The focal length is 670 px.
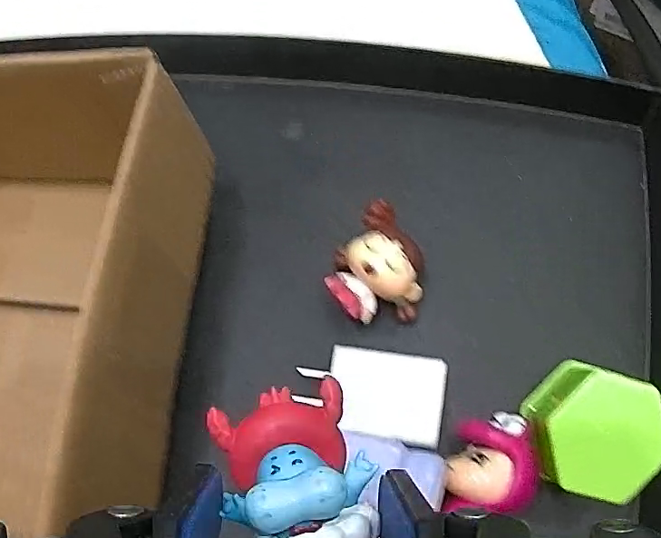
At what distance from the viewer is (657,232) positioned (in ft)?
0.994

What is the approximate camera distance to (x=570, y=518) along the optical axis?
0.869 ft

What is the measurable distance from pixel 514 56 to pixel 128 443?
0.282 metres

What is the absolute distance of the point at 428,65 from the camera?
0.325m

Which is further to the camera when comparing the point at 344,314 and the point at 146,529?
the point at 344,314

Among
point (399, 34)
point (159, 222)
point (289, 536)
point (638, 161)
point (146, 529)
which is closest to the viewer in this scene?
point (146, 529)

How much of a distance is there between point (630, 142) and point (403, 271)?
15.5 cm

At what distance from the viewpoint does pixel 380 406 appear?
10.51 inches

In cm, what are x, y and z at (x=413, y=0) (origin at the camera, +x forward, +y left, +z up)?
(37.4, -5.0, 15.8)

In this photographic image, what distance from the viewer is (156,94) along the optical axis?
0.788 feet

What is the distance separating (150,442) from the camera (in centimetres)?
24.2

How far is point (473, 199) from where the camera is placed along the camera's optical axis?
12.71 inches

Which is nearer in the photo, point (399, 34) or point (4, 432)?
point (4, 432)

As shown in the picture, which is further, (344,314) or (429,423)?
(344,314)

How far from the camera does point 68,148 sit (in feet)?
0.989

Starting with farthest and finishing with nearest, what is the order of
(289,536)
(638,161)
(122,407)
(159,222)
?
(638,161)
(159,222)
(122,407)
(289,536)

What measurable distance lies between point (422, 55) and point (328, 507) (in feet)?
0.828

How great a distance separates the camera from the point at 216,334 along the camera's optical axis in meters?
0.302

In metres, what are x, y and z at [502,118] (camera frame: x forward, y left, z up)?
(0.339, -0.090, 0.079)

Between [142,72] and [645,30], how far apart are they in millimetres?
340

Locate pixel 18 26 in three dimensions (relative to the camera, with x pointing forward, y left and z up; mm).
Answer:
(389, 201, 162)

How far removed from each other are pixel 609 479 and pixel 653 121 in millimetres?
192

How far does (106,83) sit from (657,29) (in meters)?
0.348
